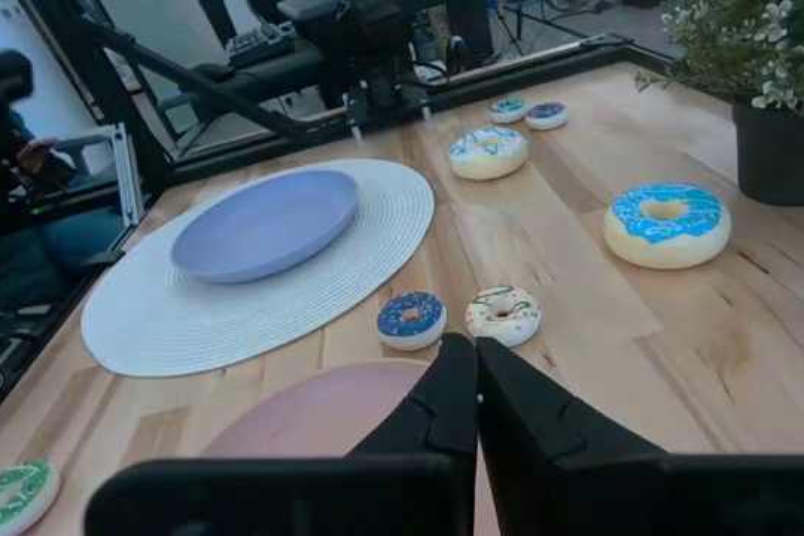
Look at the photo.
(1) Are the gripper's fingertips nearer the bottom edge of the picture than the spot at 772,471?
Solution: no
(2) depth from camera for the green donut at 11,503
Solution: 10.9 inches
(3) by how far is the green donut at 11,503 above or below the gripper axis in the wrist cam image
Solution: down: 6.6 inches
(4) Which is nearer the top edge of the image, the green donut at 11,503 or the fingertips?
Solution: the fingertips
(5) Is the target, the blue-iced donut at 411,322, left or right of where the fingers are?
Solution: left
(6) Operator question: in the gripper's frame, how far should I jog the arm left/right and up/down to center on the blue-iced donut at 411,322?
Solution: left: 0.8 inches and down: 3.6 inches
